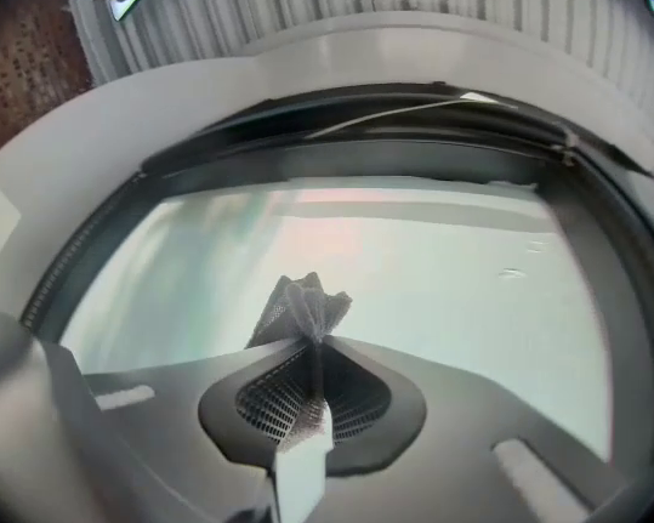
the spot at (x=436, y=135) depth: 172 mm
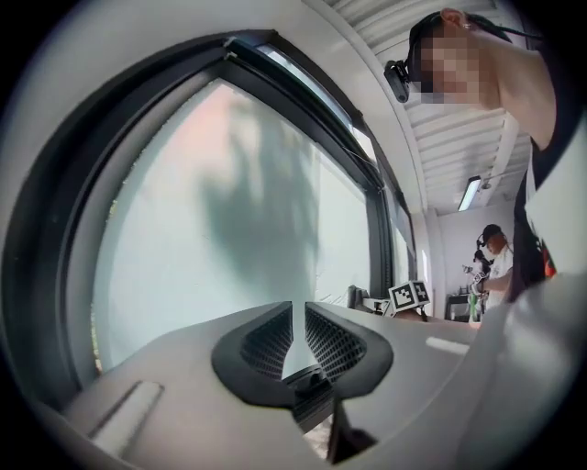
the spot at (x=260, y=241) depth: 254 mm
